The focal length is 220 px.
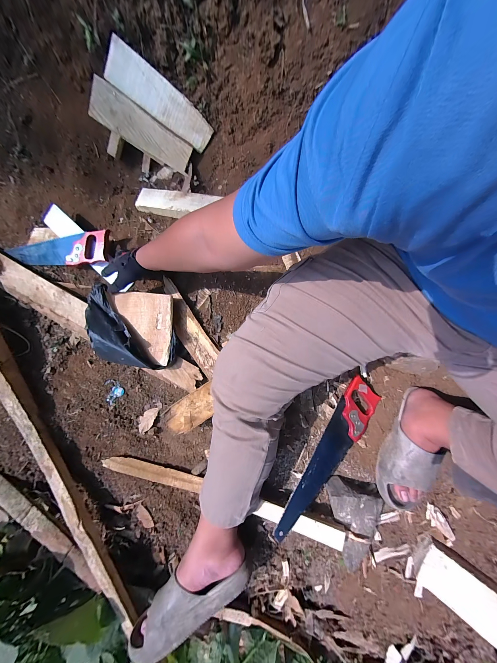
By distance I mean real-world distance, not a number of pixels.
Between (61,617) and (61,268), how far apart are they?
0.882 metres

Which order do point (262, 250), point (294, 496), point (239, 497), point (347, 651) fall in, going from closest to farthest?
point (262, 250) → point (239, 497) → point (294, 496) → point (347, 651)

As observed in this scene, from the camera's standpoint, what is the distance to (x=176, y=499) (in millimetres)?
576

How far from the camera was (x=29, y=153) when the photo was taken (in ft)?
2.449

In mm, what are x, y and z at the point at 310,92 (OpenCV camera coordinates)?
(149, -572, 522)

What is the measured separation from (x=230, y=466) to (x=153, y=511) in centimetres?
32.5

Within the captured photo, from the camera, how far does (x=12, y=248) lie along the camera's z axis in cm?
70.5

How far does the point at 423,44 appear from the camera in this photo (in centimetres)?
10.6

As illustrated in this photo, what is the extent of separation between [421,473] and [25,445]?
0.993 meters

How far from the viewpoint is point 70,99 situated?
0.709 meters

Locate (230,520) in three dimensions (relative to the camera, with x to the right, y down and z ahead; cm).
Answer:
(-3.9, 40.8, 47.1)

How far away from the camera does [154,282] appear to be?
25.03 inches

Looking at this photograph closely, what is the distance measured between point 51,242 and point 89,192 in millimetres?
201

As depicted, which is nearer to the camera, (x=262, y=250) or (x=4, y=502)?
(x=262, y=250)

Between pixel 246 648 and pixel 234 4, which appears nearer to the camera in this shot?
pixel 234 4

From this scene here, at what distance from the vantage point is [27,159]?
0.751 m

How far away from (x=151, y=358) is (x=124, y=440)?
236 mm

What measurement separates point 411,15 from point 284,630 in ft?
3.747

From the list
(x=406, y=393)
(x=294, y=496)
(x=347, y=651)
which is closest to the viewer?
(x=294, y=496)

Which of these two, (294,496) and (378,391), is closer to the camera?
(294,496)

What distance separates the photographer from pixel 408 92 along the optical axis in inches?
4.48

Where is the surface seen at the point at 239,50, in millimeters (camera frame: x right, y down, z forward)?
(-21, -670, 522)

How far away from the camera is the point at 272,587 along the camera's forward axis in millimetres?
572
